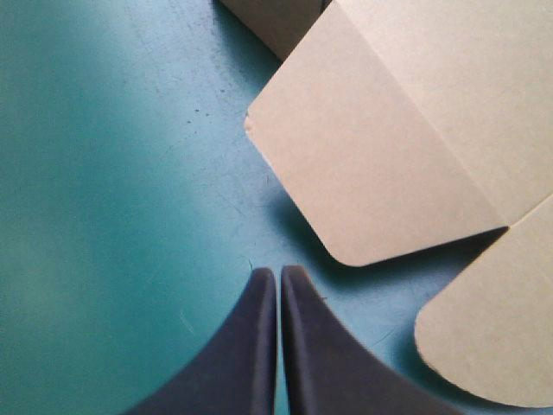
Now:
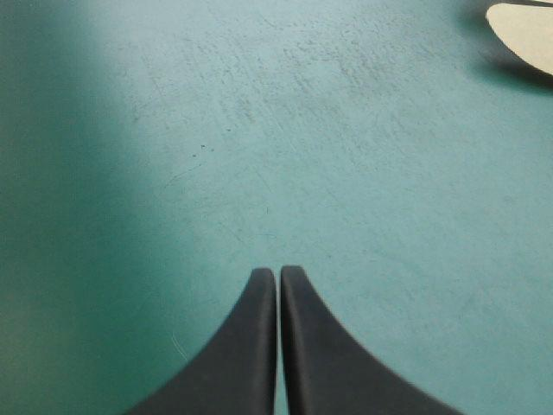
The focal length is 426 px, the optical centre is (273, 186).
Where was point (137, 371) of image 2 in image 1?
[150, 348]
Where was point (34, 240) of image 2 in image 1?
[35, 220]
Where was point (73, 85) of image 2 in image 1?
[53, 43]
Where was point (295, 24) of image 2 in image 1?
out of view
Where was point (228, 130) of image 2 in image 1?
[222, 90]
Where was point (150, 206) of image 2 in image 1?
[148, 179]
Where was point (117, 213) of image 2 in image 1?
[115, 188]
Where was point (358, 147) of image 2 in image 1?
hidden
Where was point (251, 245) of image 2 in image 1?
[253, 218]
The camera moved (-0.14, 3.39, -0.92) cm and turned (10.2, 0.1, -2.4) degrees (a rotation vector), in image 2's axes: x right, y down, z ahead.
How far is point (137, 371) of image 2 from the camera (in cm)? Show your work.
Same point in image 1: (150, 348)
Lens distortion: small
Without the rotation = (150, 348) rotated by (-10.2, -0.1, 2.4) degrees = (129, 436)
Shift in y = 436 − 371 = 65 px
Pixels from centre = 436 − 186 = 250 px
Depth = (focal length × move down − pixels from centre × move ahead) / shift = (426 × 3.39 − 250 × (-0.92)) / 65 = (1444.14 − (-230)) / 65 = 1674.14 / 65 = 25.8 cm
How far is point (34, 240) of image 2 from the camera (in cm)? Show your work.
Same point in image 1: (35, 220)
Lens distortion: small
Without the rotation = (35, 220) rotated by (-10.2, -0.1, 2.4) degrees = (24, 288)
Shift in y = 288 − 240 = 48 px
Pixels from centre = 288 − 186 = 102 px
Depth = (focal length × move down − pixels from centre × move ahead) / shift = (426 × 3.39 − 102 × (-0.92)) / 48 = (1444.14 − (-93.84)) / 48 = 1537.98 / 48 = 32.0 cm
